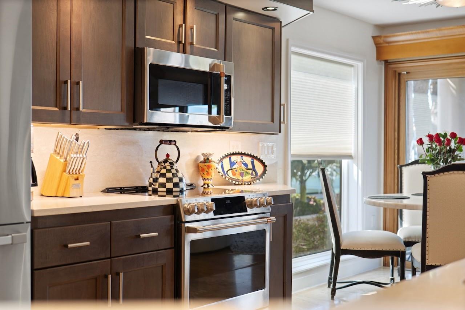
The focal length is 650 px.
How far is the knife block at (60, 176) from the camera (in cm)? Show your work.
Edge pixels: (44, 175), (84, 175)
True size ≈ 22.3 cm
Size in the image = 84 - 44 = 40 px
Depth = focal length × true size / size in the image = 650 × 22.3 / 40 = 362.4 cm
